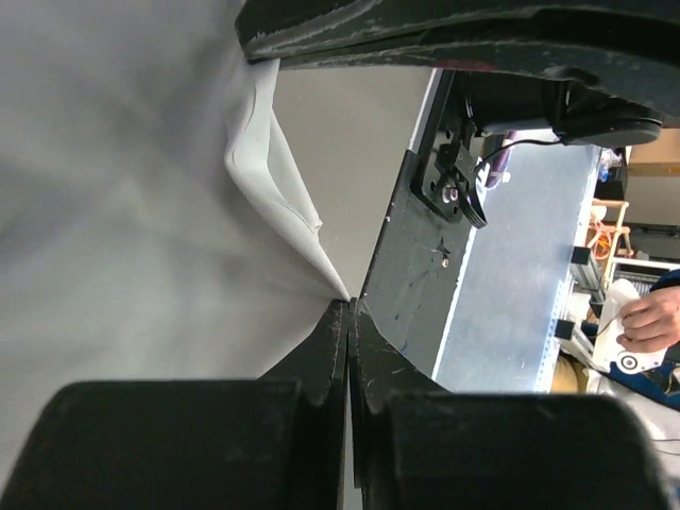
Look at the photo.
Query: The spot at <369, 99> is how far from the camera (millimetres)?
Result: 236 mm
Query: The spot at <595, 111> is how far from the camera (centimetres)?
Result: 23.7 cm
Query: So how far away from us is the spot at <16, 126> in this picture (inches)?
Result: 4.6 in
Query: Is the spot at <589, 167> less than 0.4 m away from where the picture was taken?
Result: No
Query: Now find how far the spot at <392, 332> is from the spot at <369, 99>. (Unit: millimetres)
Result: 150 mm
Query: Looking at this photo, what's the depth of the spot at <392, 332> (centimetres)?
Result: 28.3 cm
